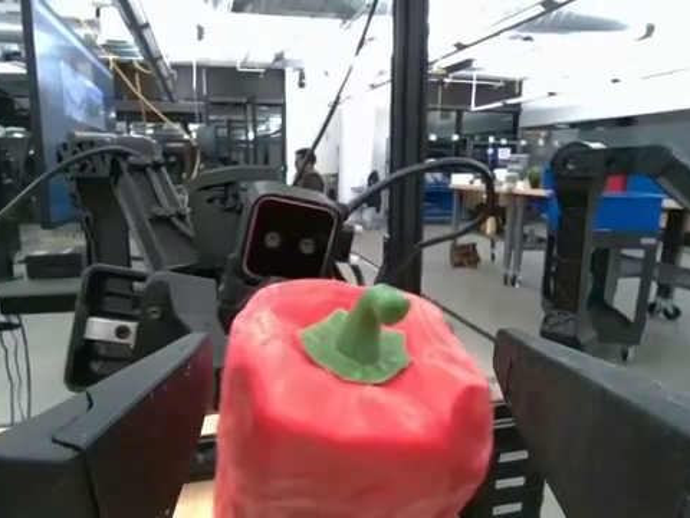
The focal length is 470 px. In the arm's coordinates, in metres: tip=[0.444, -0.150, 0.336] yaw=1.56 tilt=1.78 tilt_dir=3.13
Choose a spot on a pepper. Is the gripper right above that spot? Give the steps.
Pepper: pixel (351, 400)
Going straight down, the gripper lands at: (351, 344)
Offset right in the picture ≈ -0.001 m
Offset up in the picture ≈ -0.016 m
Picture right, in the arm's axes = (cos(yaw), sin(yaw)) = (cos(1.56), sin(1.56)) = (0.011, 1.000)
Picture up, in the arm's axes = (-sin(yaw), cos(yaw)) = (-1.000, 0.011)
Move = offset right × picture right + offset up × picture up = -0.001 × (0.011, 1.000) + (-0.016) × (-1.000, 0.011) = (0.016, -0.001) m
Goal = tip + move = (0.444, -0.150) + (0.016, -0.001) = (0.460, -0.151) m
Length of the move = √(0.016² + (-0.001)²) = 0.016 m
Lined up (within 0.02 m)? 0.016 < 0.02, so yes
